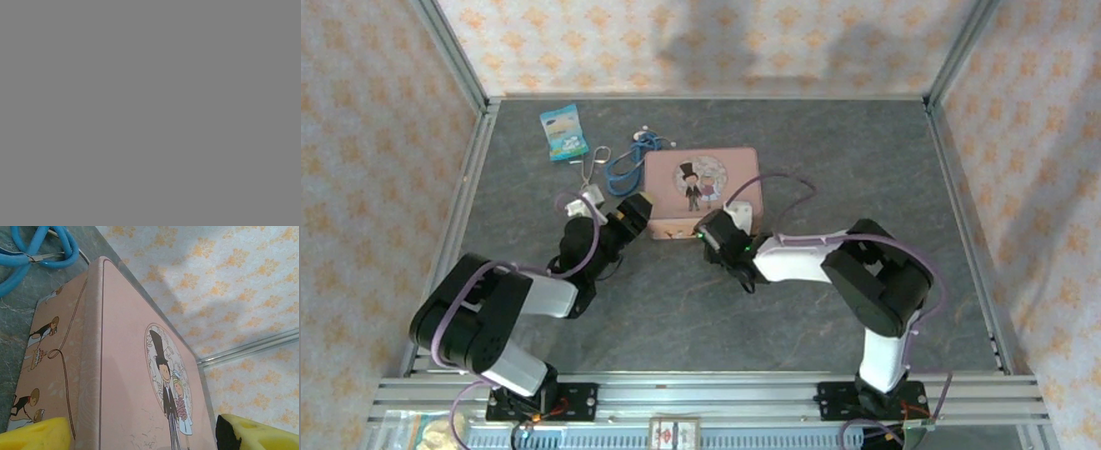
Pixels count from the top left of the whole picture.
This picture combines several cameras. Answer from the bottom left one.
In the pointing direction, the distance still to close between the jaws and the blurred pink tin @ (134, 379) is 2 inches.
